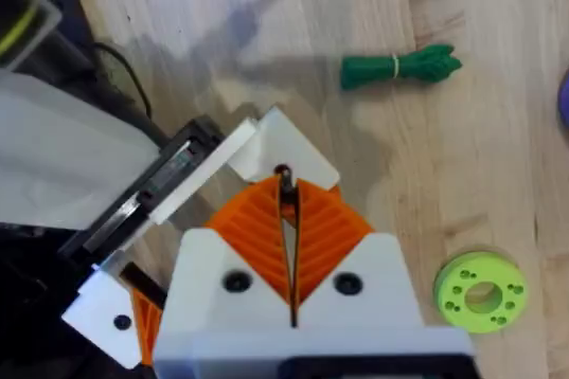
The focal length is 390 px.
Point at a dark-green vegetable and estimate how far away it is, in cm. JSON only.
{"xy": [401, 69], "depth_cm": 34.1}
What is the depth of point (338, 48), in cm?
36.0
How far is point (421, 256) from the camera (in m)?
0.413
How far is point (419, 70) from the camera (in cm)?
34.0
